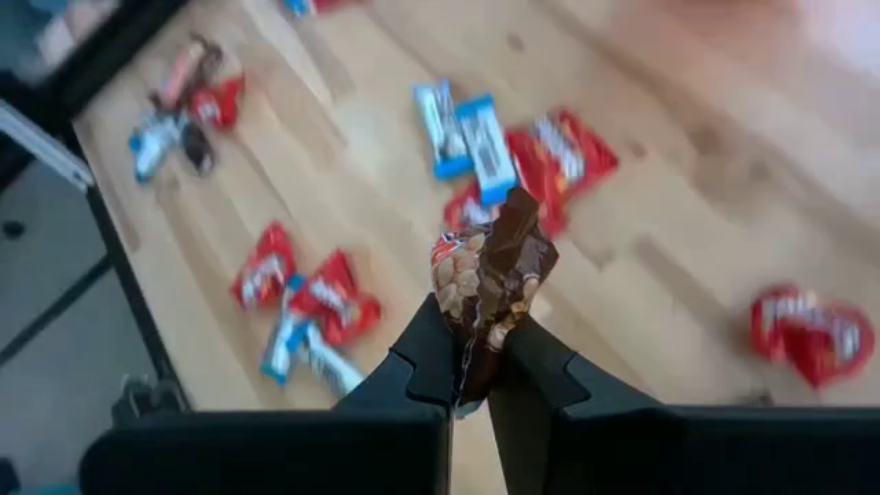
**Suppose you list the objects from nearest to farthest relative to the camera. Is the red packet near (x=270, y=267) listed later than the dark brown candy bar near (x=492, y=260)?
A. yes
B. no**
A

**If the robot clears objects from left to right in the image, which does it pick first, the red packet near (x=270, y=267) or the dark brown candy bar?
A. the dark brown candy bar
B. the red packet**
B

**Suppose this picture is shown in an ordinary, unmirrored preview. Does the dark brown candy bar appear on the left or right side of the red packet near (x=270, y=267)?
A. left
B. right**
B

